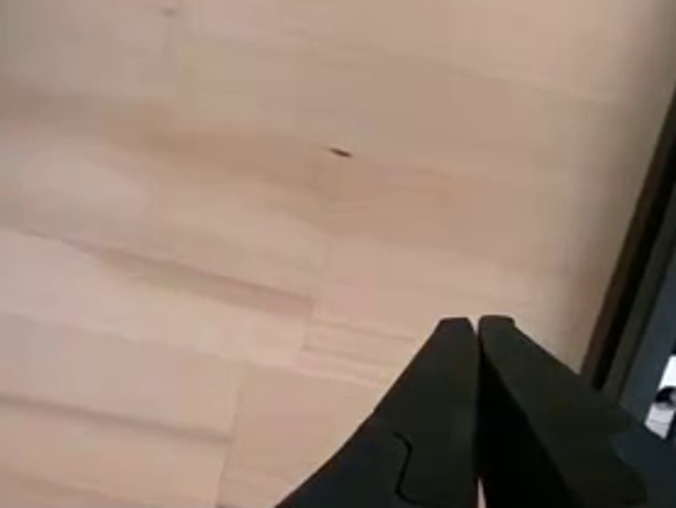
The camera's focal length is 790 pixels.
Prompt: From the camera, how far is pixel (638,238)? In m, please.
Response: Roughly 0.149 m from the viewpoint.

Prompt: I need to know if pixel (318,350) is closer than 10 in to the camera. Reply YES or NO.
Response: YES

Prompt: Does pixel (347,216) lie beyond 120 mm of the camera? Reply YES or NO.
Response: YES

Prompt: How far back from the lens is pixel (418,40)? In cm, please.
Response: It's about 13.9 cm away.

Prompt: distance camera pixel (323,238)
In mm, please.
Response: Roughly 151 mm.

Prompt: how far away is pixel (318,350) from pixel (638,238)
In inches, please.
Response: They're about 2.6 in apart.

